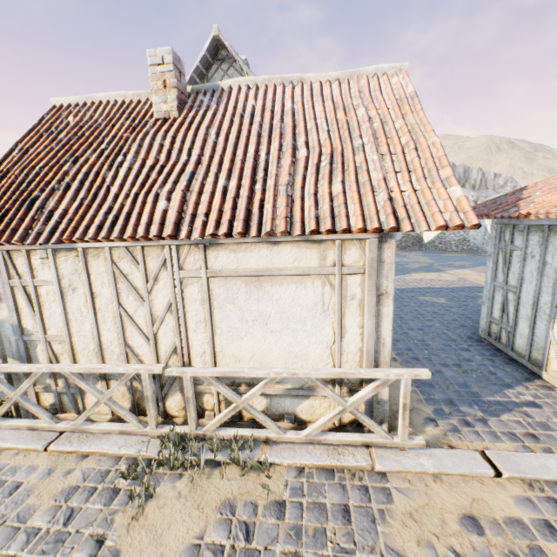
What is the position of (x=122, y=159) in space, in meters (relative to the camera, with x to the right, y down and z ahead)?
(-2.68, -2.03, 4.77)

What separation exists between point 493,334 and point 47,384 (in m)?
9.12

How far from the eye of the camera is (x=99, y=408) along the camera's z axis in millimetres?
4504

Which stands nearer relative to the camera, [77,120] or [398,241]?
[77,120]

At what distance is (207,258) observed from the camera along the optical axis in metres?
3.80

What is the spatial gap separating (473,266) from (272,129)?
1685cm

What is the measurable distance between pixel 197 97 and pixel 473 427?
25.7 ft

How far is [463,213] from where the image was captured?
3.36 m

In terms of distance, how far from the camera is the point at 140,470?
3633 mm

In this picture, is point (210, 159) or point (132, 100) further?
point (132, 100)

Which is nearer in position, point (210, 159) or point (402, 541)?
point (402, 541)

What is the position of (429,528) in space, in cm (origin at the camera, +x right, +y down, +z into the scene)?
(153, 253, 282)

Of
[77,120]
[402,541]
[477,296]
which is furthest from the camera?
[477,296]

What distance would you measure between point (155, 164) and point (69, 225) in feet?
5.26

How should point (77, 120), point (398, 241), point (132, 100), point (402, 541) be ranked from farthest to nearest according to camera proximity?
point (398, 241) > point (132, 100) > point (77, 120) > point (402, 541)

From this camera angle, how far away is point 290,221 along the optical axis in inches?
141

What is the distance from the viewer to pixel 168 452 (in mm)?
3818

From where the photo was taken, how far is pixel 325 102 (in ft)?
17.2

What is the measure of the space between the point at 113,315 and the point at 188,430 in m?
1.99

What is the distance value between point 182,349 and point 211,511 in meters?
1.96

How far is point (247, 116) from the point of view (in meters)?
5.18

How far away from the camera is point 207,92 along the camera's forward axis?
5.98m

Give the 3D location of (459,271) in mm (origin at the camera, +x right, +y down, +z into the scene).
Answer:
(10028, -361, 15391)
